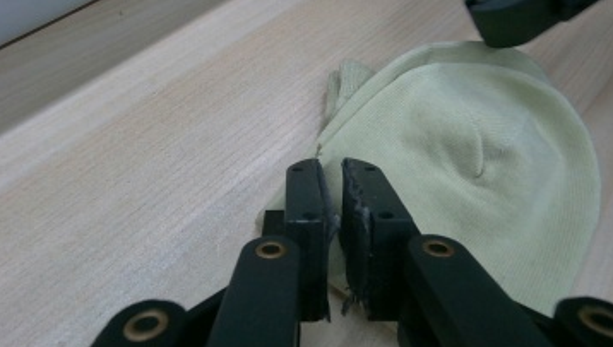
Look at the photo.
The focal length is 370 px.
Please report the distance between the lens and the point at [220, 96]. Roughly 5.3 in
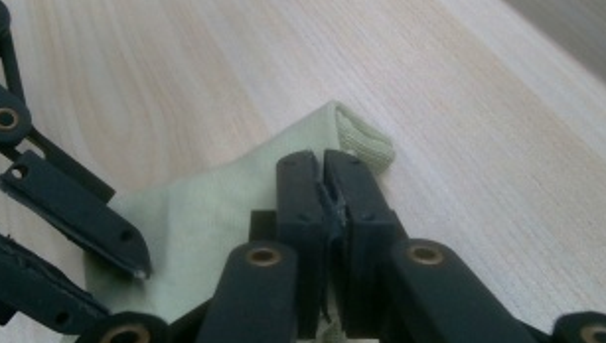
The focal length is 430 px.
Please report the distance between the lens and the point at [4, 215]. Roughly 5.7 in
